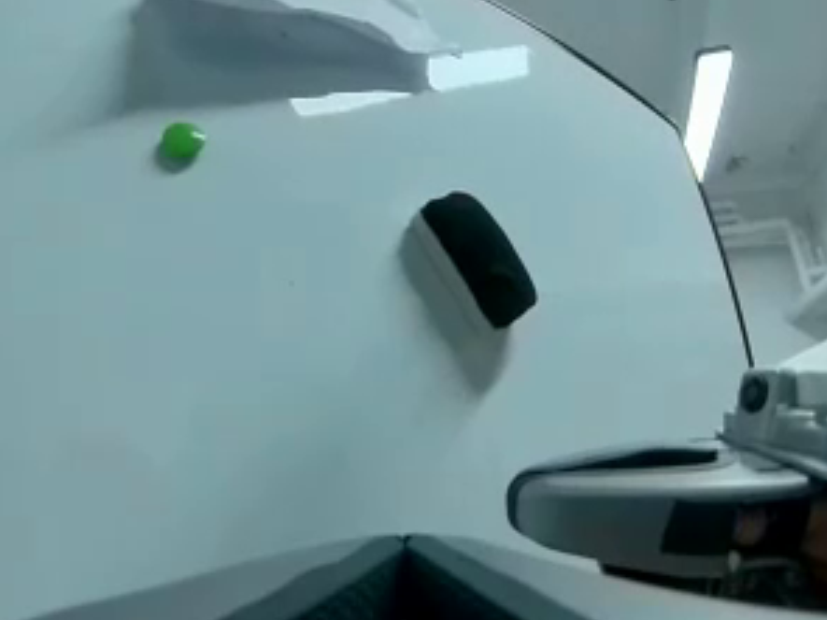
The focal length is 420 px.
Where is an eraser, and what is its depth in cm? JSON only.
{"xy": [480, 253], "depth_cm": 30.6}
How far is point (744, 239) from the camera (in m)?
3.226
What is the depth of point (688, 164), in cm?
67.9
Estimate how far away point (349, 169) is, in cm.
32.5
